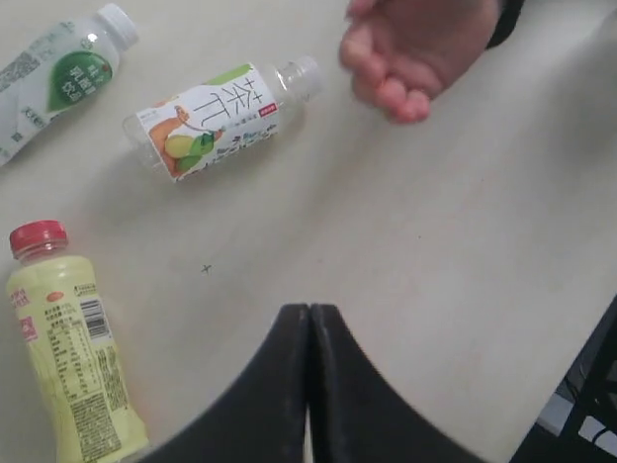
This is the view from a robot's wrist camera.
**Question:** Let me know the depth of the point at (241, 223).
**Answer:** 45.5 cm.

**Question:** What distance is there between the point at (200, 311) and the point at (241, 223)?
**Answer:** 8.7 cm.

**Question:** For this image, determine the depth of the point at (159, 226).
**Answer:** 44.7 cm.

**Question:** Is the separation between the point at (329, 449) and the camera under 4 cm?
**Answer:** No.

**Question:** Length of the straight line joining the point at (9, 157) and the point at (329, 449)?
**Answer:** 44.5 cm.

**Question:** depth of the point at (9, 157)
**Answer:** 41.9 cm.

